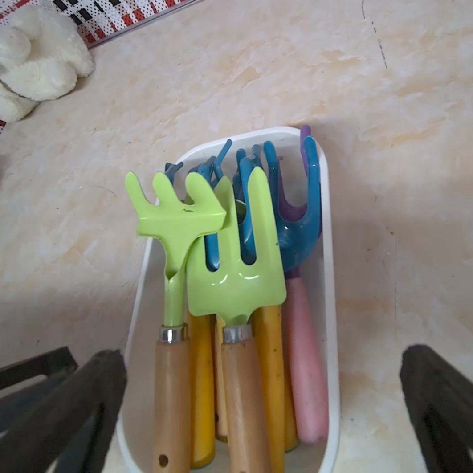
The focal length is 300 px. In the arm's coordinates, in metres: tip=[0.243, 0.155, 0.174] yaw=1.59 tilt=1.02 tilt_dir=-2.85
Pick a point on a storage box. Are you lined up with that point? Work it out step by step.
Storage box: at (326, 263)
Spot straight below the gripper: (328, 375)
Error right in the image ≈ 0.005 m
Error up in the image ≈ 0.062 m
Image right, in the arm's axes = (cos(yaw), sin(yaw)) = (cos(1.59), sin(1.59)) = (-0.019, 1.000)
Image up, in the arm's axes = (-sin(yaw), cos(yaw)) = (-1.000, -0.019)
Move = error right × image right + error up × image up = 0.005 × (-0.019, 1.000) + 0.062 × (-1.000, -0.019) = (-0.062, 0.004) m
Target = tip + move = (0.243, 0.155) + (-0.062, 0.004) = (0.181, 0.159) m
Length of the move = √((-0.062)² + 0.004²) = 0.062 m
Lined up (within 0.02 m)? 0.062 ≥ 0.02, so no
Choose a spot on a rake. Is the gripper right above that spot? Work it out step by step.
Rake: at (175, 215)
Spot straight below the gripper: (328, 375)
Error right in the image ≈ -0.094 m
Error up in the image ≈ 0.096 m
Image right, in the arm's axes = (cos(yaw), sin(yaw)) = (cos(1.59), sin(1.59)) = (-0.019, 1.000)
Image up, in the arm's axes = (-sin(yaw), cos(yaw)) = (-1.000, -0.019)
Move = error right × image right + error up × image up = -0.094 × (-0.019, 1.000) + 0.096 × (-1.000, -0.019) = (-0.094, -0.096) m
Target = tip + move = (0.243, 0.155) + (-0.094, -0.096) = (0.149, 0.059) m
Length of the move = √((-0.094)² + (-0.096)²) = 0.134 m
Lined up (within 0.02 m)? 0.134 ≥ 0.02, so no
